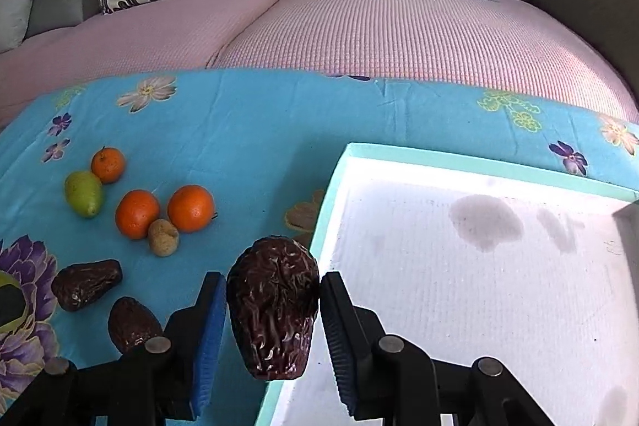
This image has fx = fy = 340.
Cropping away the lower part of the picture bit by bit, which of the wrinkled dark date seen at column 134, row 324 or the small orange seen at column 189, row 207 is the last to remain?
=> The small orange
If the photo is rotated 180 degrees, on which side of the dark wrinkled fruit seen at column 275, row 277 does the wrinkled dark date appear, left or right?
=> Right
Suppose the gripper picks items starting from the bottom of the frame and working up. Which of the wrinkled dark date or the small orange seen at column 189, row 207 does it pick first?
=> The wrinkled dark date
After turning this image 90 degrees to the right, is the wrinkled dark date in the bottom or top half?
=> Top
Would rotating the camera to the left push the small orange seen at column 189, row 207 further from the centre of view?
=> No
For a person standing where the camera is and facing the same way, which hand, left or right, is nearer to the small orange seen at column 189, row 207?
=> Left
